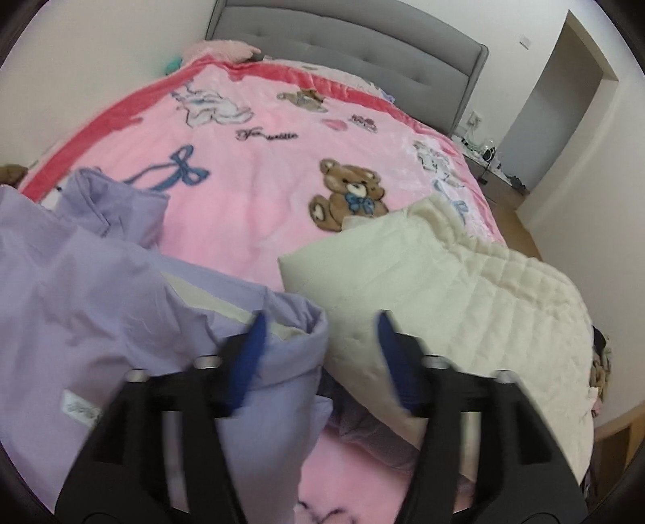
- How far off is the spot at pixel 325,48 from the cluttered nightstand near 489,164?
- About 110.4 cm.
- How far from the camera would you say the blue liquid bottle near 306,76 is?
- There isn't a blue liquid bottle in this view.
- Is a grey tufted headboard in the frame?
- Yes.
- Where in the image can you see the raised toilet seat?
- This photo doesn't show any raised toilet seat.
